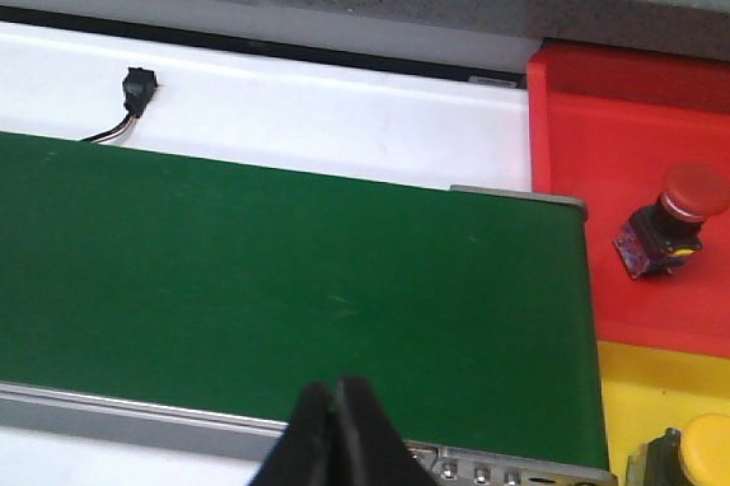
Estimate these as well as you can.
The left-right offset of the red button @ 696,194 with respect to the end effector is 7.9 in right.
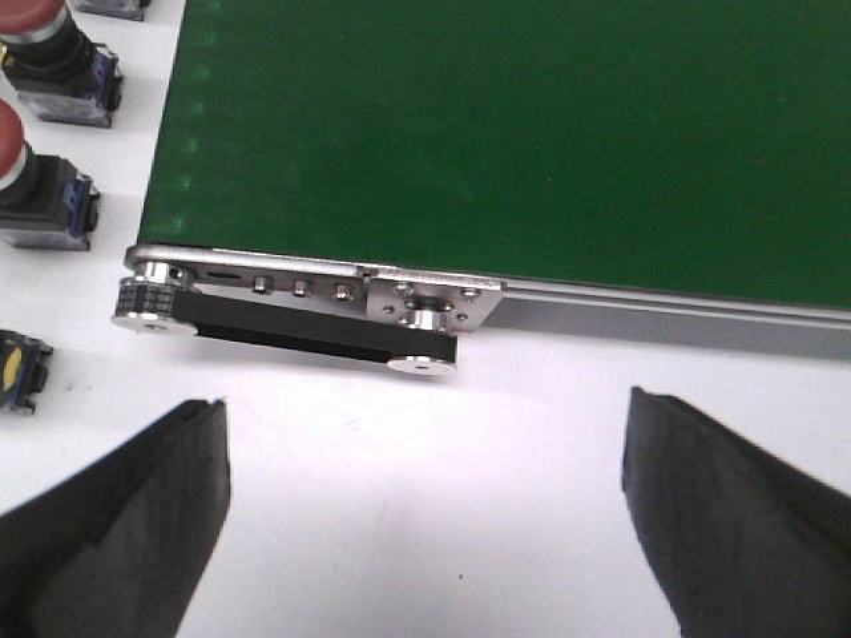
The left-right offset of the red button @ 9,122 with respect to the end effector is 5.6 in left.
